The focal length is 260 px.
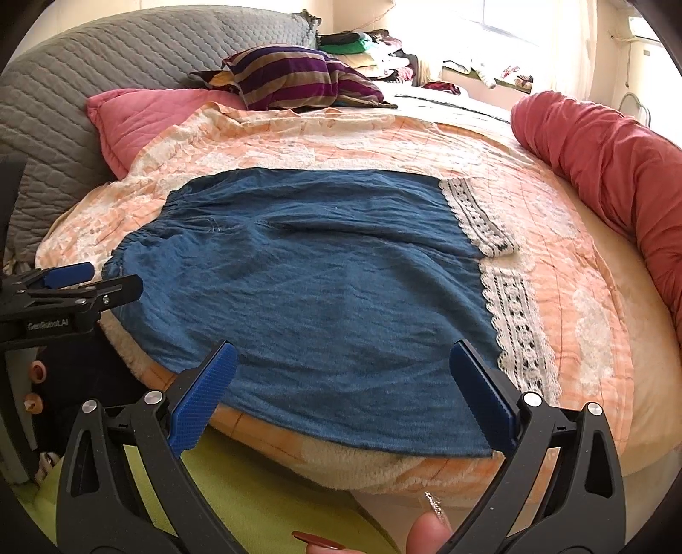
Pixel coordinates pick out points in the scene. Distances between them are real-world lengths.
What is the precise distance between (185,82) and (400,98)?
3.034ft

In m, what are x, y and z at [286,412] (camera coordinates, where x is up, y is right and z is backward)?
(-0.098, -0.038, -0.162)

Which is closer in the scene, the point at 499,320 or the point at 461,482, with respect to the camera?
the point at 461,482

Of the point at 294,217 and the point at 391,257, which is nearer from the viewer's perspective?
the point at 391,257

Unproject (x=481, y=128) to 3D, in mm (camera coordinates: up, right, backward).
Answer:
(529, 515, -755)

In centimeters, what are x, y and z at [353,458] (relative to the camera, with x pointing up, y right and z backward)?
(-13.2, 0.9, -15.3)

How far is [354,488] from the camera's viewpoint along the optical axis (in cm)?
15.4

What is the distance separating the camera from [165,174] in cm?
46.2

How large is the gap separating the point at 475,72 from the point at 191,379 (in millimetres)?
3064

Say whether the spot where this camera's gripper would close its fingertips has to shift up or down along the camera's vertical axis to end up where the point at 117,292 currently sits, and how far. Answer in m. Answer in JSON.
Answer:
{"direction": "up", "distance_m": 0.024}

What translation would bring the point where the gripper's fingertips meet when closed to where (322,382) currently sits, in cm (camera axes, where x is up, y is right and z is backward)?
(-4.2, -1.4, -4.6)

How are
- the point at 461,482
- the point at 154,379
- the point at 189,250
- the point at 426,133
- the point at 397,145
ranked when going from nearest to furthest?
the point at 461,482
the point at 154,379
the point at 189,250
the point at 397,145
the point at 426,133

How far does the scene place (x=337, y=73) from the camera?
0.732m

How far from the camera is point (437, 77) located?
1952 millimetres

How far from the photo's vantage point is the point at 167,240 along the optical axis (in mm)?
264

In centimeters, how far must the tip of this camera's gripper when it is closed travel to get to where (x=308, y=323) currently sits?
8.3

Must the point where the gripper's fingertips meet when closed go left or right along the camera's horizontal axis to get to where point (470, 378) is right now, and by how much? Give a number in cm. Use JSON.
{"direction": "right", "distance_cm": 4.8}

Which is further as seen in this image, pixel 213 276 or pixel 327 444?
pixel 213 276

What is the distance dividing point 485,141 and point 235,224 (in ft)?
2.341

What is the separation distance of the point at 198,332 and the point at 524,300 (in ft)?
1.033

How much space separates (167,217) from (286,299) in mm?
241

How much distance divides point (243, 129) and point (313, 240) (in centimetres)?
51.8

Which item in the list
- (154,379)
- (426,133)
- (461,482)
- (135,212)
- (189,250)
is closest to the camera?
(461,482)

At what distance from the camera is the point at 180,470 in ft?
0.125

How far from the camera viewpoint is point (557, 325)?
199 millimetres

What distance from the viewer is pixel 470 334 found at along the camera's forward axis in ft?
0.640

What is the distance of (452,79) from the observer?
1962 mm
